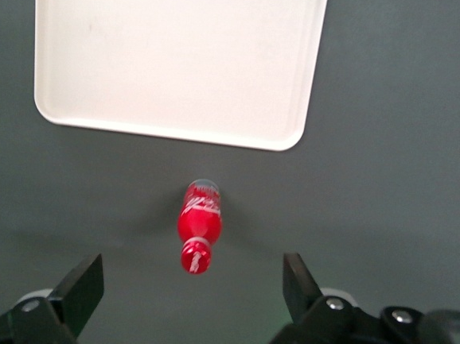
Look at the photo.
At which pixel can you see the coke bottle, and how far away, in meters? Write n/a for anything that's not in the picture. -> (198, 226), 0.325 meters
